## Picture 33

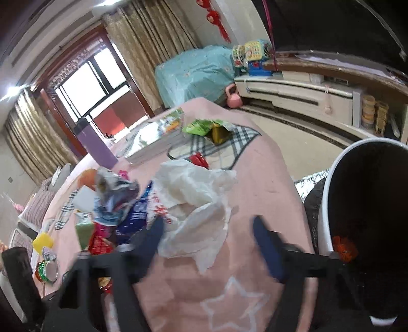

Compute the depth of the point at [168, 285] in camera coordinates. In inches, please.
5.1 inches
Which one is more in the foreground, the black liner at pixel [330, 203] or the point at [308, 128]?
the black liner at pixel [330, 203]
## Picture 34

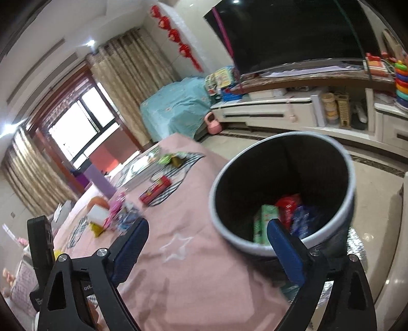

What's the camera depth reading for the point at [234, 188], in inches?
10.3 inches
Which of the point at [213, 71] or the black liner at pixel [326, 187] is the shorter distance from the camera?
the black liner at pixel [326, 187]
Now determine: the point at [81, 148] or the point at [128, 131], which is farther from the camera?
the point at [81, 148]
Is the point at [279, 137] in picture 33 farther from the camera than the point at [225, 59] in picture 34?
no
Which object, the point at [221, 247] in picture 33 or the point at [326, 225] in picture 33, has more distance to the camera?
the point at [221, 247] in picture 33
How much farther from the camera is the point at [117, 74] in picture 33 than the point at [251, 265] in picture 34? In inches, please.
98.3 inches
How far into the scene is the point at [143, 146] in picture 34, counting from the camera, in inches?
96.8 inches
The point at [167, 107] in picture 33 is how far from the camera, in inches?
85.8 inches
